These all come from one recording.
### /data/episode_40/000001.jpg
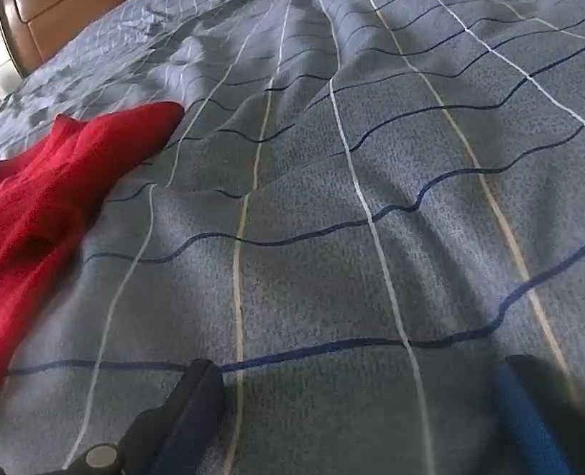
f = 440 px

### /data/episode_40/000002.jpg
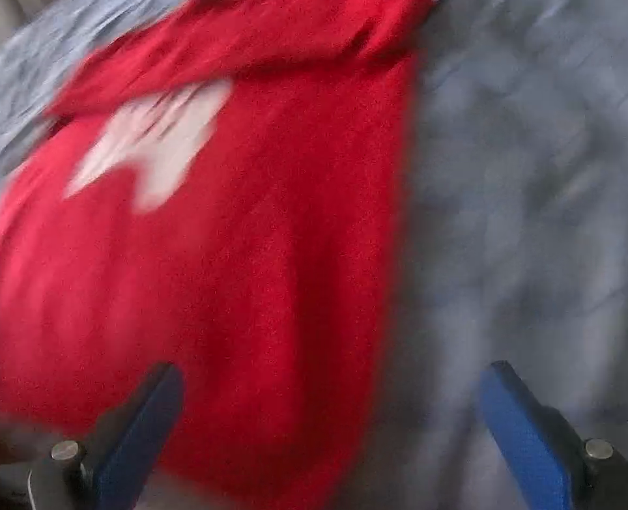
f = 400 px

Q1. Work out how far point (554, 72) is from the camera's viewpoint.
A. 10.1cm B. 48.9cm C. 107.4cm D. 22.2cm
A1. D

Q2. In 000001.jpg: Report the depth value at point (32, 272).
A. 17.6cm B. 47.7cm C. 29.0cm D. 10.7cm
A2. A

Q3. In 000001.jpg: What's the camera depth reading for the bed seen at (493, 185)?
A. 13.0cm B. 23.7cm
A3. A

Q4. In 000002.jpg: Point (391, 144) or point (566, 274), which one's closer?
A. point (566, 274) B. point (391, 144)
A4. A

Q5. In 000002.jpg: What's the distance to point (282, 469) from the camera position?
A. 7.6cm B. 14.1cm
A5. B

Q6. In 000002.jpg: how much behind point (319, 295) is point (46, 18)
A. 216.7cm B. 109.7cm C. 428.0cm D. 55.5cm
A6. D

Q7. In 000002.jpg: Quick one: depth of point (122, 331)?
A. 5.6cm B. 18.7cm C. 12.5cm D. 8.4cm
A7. B

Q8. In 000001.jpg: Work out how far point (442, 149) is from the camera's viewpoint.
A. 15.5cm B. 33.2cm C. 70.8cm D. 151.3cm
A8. A

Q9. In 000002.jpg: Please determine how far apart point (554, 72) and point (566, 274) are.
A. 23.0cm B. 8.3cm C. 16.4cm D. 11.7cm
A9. C

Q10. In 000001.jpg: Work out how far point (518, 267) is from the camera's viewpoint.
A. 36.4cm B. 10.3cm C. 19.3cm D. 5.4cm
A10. B

